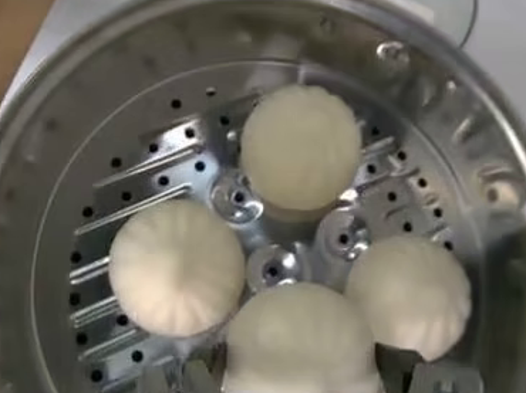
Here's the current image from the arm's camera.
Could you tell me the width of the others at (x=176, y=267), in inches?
2.8 inches
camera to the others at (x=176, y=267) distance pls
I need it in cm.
24.1 centimeters
